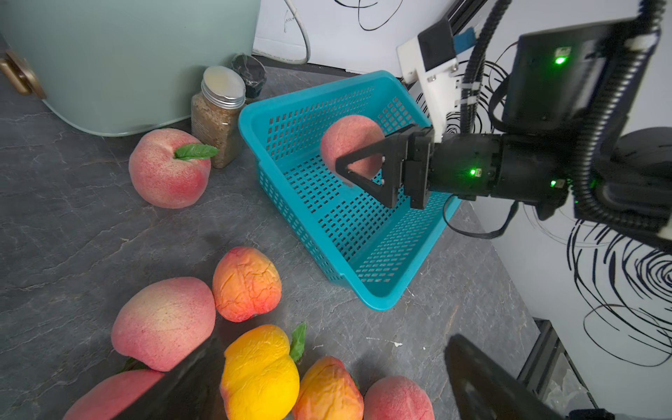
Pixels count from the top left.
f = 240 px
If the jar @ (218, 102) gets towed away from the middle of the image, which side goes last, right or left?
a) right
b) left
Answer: a) right
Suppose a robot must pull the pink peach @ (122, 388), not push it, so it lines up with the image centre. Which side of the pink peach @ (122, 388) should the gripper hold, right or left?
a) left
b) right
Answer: b) right
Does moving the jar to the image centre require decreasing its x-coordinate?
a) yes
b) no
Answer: b) no
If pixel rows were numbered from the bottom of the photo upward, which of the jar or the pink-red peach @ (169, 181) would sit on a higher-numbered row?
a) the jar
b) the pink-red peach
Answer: a) the jar
